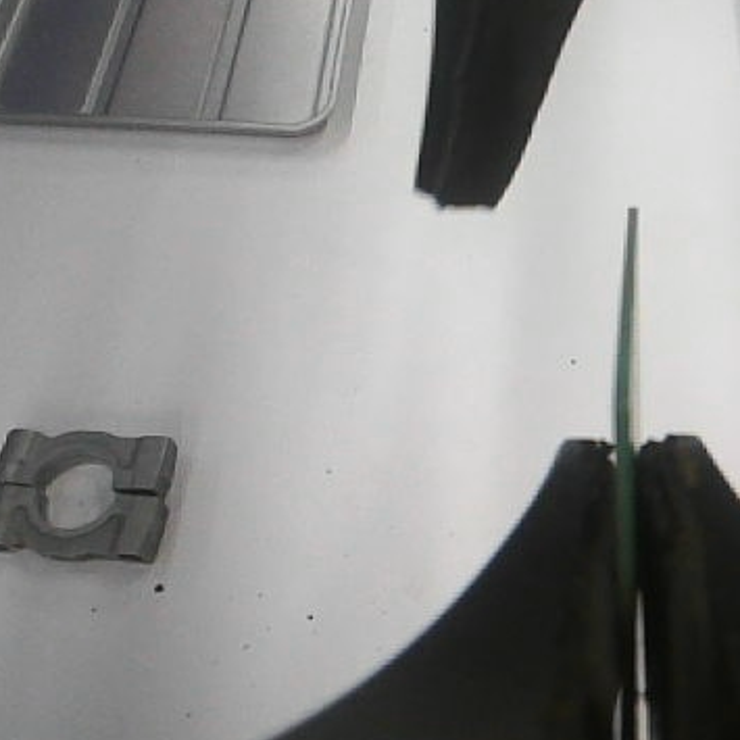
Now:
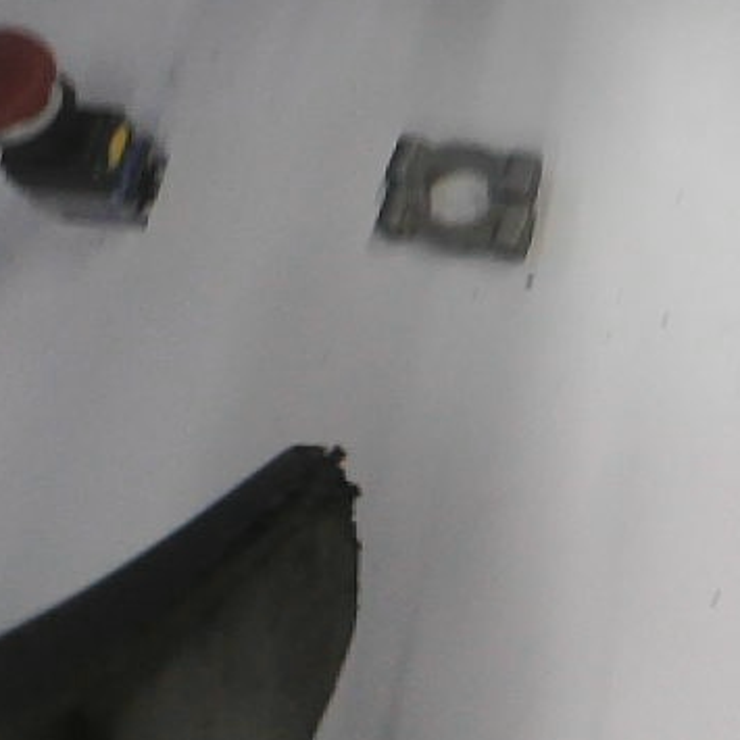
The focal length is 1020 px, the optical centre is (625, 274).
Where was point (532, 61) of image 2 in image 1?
[173, 328]
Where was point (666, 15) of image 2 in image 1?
[322, 270]
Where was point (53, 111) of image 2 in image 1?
out of view
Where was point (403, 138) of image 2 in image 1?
[14, 433]
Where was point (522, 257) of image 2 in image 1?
[149, 562]
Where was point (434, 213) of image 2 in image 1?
[48, 516]
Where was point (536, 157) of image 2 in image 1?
[169, 439]
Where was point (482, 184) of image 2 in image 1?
[106, 474]
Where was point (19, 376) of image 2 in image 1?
out of view
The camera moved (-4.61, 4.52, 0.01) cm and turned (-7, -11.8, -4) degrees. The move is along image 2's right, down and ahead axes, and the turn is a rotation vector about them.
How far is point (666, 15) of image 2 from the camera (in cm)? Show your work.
In image 1: (322, 270)
Lens distortion: small
With the camera's turn undone = (322, 270) rotated by (7, 11.8, 4) degrees = (544, 134)
Disparity in x = 544 − 666 = -122 px
Pixels from centre = 544 − 625 = -81 px
Depth = (focal length × move right − pixels from centre × move ahead) / disparity = (1020 × (-4.61) − (-81) × 0.01) / (-122) = (-4702.2 − (-0.81)) / (-122) = -4701.39 / (-122) = 38.5 cm
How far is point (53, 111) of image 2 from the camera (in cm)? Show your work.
In image 1: out of view, so can't triangulate
Depth ≈ 31.1 cm
